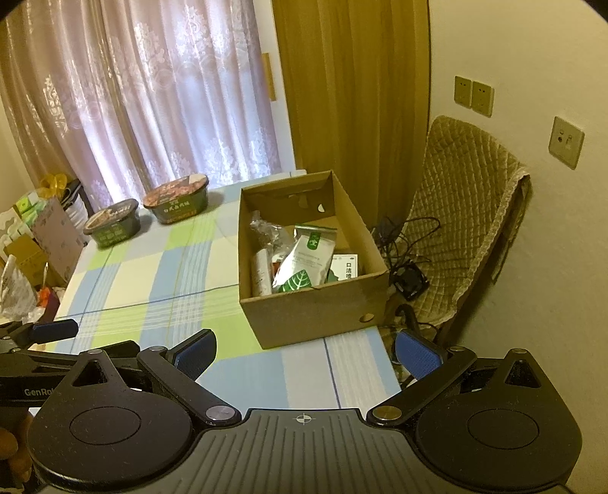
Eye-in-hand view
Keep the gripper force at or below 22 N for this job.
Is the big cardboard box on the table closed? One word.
No

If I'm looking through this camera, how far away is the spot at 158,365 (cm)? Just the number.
7.5

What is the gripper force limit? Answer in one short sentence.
The gripper force limit is 22 N.

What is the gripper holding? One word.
Nothing

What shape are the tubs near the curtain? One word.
Oval

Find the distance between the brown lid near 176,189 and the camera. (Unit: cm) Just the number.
75.8

